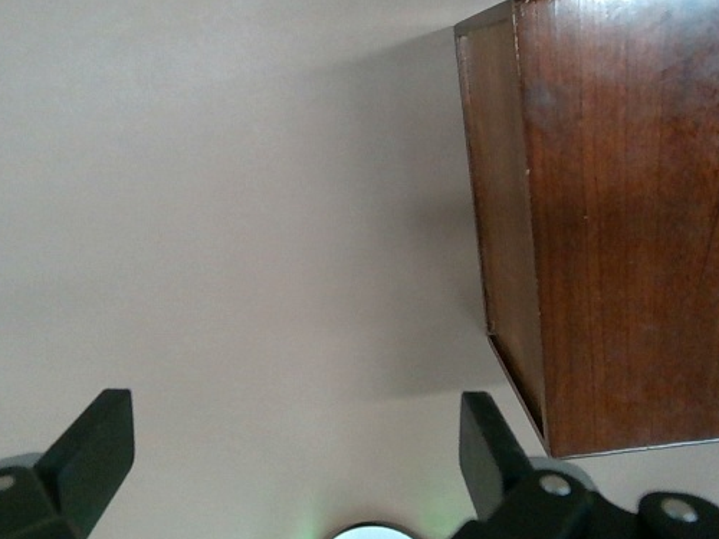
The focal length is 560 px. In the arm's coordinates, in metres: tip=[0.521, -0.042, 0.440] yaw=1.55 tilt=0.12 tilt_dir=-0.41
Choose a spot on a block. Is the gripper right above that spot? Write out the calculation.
Block: at (624, 102)
Where the gripper would land: (340, 185)
Offset right in the image ≈ 0.196 m
Offset up in the image ≈ 0.087 m
Image right, in the arm's axes = (cos(yaw), sin(yaw)) = (cos(1.55), sin(1.55)) = (0.021, 1.000)
Image up, in the arm's axes = (-sin(yaw), cos(yaw)) = (-1.000, 0.021)
Move = offset right × image right + offset up × image up = 0.196 × (0.021, 1.000) + 0.087 × (-1.000, 0.021) = (-0.083, 0.198) m
Goal = tip + move = (0.521, -0.042) + (-0.083, 0.198) = (0.438, 0.156) m
Distance to move = √((-0.083)² + 0.198²) = 0.215 m
Lined up (within 0.02 m)? 0.215 ≥ 0.02, so no
